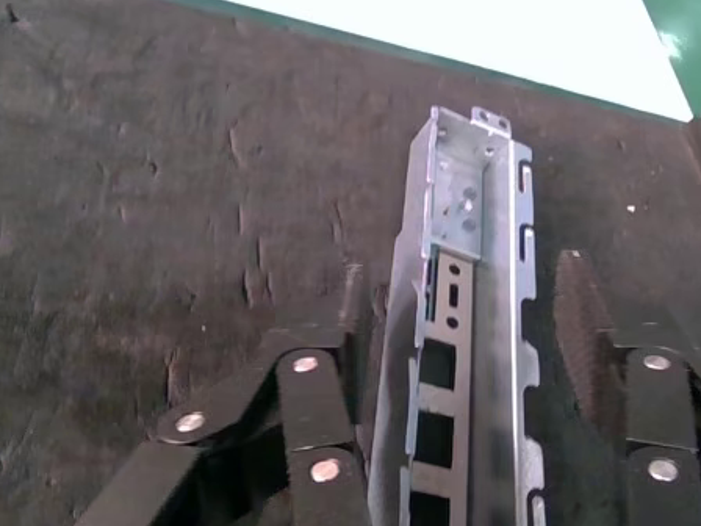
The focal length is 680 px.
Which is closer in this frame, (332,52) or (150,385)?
(150,385)

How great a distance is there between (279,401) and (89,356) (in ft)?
0.187

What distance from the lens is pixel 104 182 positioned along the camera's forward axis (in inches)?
6.82

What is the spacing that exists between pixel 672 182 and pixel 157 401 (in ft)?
0.700

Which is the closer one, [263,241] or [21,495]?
[21,495]

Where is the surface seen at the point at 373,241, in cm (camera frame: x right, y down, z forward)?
(0.7, -0.6, 19.5)

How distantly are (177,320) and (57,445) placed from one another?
36 mm

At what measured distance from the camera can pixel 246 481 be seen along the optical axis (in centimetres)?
11.2

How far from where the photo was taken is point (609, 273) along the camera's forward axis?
222 mm

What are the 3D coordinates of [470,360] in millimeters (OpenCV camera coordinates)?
(32, 26, 176)

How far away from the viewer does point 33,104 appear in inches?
6.98

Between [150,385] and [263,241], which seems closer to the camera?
[150,385]

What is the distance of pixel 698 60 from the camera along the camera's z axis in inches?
64.47

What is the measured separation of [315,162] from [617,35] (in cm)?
45.2

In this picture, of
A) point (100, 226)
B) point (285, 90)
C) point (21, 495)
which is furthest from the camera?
point (285, 90)

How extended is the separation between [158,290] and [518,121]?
147mm

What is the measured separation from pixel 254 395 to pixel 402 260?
0.084 metres

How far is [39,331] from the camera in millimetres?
149

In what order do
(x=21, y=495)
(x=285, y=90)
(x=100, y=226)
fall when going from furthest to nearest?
1. (x=285, y=90)
2. (x=100, y=226)
3. (x=21, y=495)

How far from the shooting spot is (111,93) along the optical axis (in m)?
0.187

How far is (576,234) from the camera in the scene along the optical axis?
22.7 centimetres

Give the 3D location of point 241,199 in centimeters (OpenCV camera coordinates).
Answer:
(-2.8, -1.7, 18.5)

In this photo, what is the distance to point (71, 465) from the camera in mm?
138
